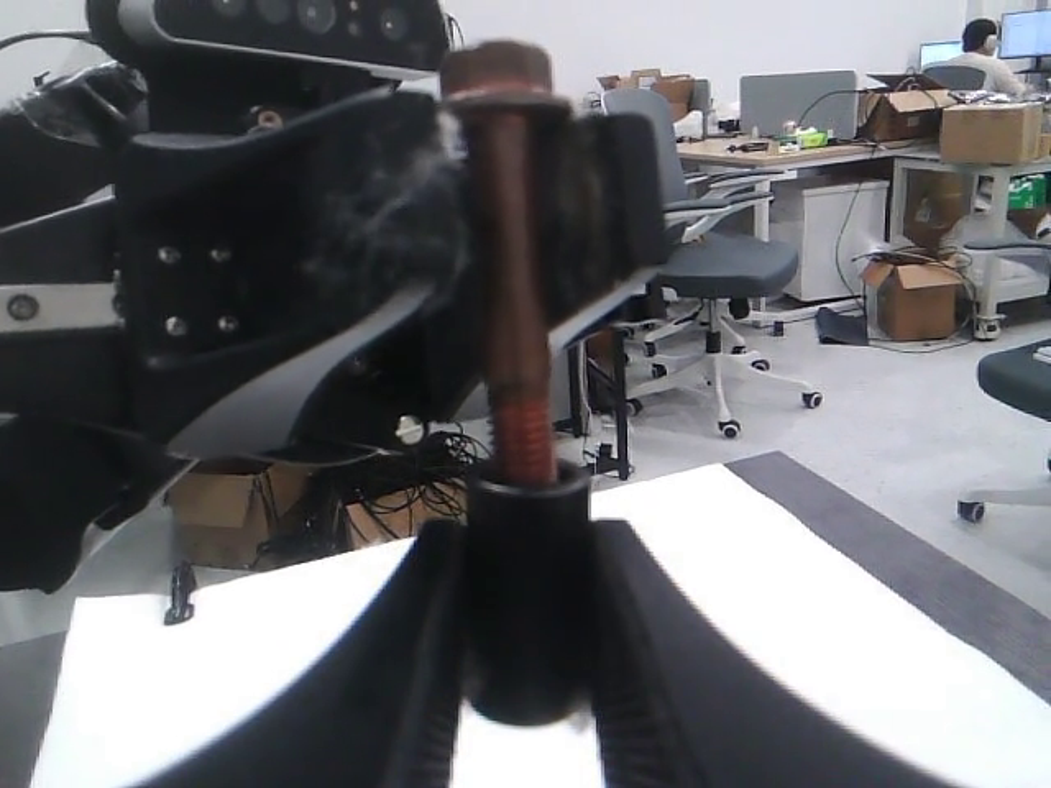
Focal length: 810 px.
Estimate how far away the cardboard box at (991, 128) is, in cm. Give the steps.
True size: about 20.4 cm
Endpoints: (991, 105), (991, 163)
Size in pixels = 163 - 105 = 58 px
Depth = focal length * true size / size in pixels = 810 * 20.4 / 58 = 284.9 cm
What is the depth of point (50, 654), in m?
0.631
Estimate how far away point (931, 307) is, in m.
3.162
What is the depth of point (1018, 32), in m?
4.751
